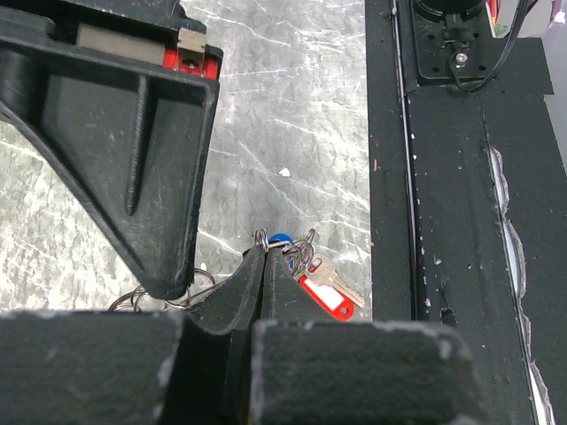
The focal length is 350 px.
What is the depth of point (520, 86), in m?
0.304
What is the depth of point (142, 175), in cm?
12.2
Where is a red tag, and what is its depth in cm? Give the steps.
Location: (328, 297)
Endpoints: (300, 277), (351, 316)
Size in the image = √((351 − 300)² + (316 − 277)²) = 64 px
Real size ≈ 4.7 cm
Distance = focal length × real size / size in the image = 350 × 4.7 / 64 = 25.7 cm
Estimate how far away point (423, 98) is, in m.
0.314
